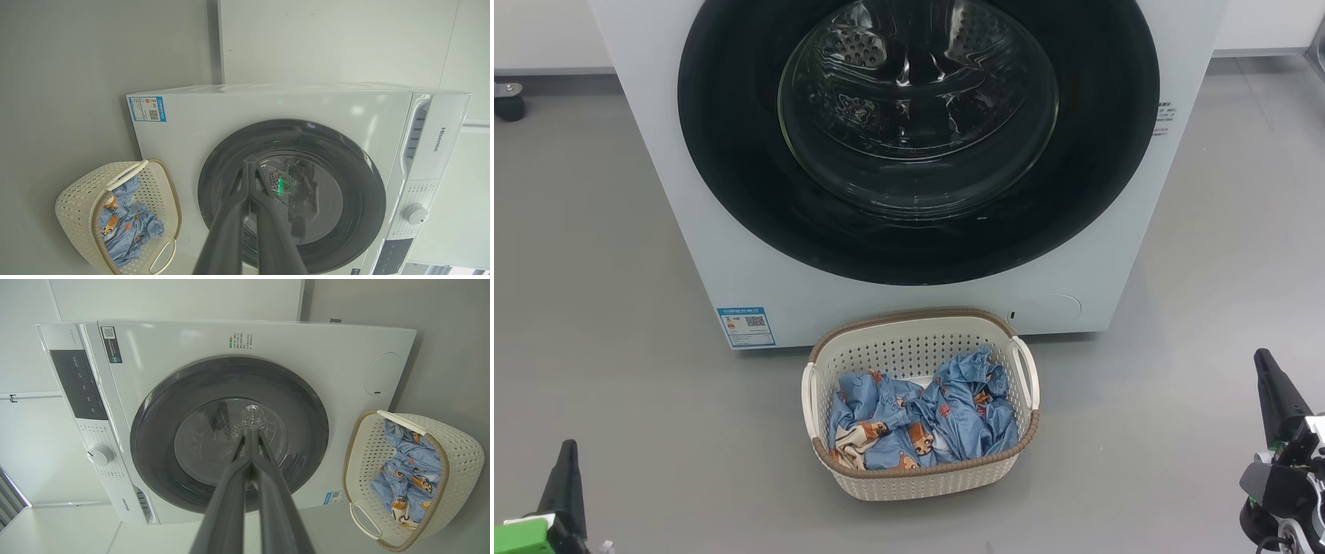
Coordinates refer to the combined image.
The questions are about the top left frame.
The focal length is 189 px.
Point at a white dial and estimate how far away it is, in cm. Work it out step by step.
Position in the image: (415, 214)
Edges: (408, 221), (423, 205)
Apparent span = √((423 − 408)² + (221 − 205)²) = 22 px
True span ≈ 4.8 cm
Distance = focal length × true span / apparent span = 189 × 4.8 / 22 = 41.2 cm
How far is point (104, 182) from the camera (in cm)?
34.8
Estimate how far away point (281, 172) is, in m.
0.463
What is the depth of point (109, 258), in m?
0.318
